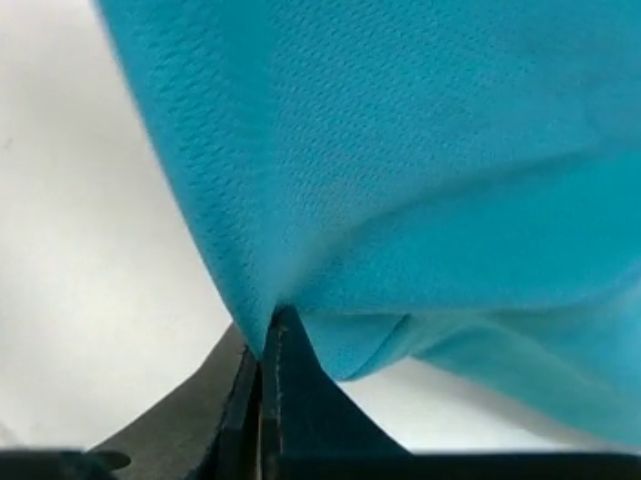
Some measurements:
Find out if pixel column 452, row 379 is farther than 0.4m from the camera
no
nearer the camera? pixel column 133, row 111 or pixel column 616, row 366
pixel column 616, row 366
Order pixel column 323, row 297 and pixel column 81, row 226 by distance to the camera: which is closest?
pixel column 323, row 297
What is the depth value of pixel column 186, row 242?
0.328m
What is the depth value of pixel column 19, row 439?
0.339m
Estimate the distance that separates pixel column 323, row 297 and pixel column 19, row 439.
0.264m
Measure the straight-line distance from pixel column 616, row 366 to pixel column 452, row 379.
0.063m
